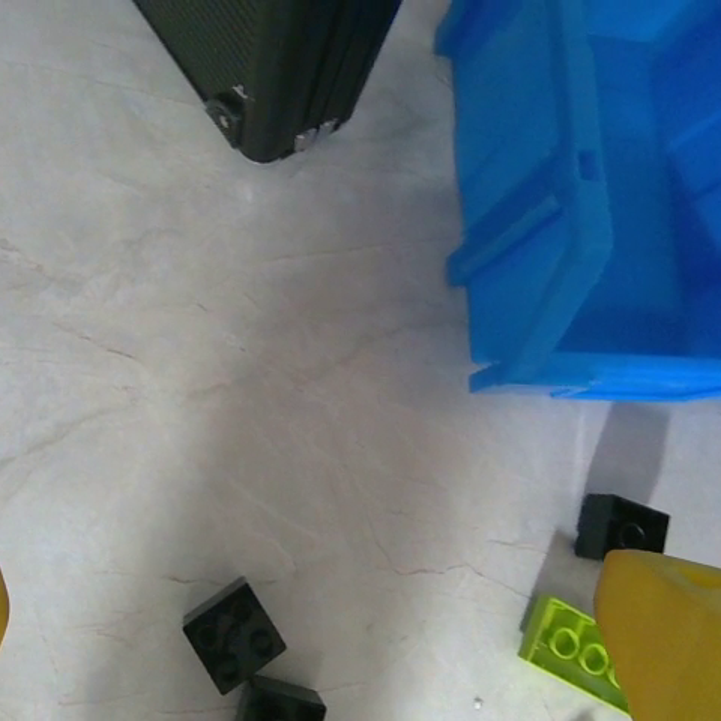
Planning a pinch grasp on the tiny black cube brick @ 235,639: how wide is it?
32 mm.
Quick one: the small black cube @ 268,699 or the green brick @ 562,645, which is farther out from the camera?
The green brick.
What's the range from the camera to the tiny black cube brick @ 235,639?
238 mm.
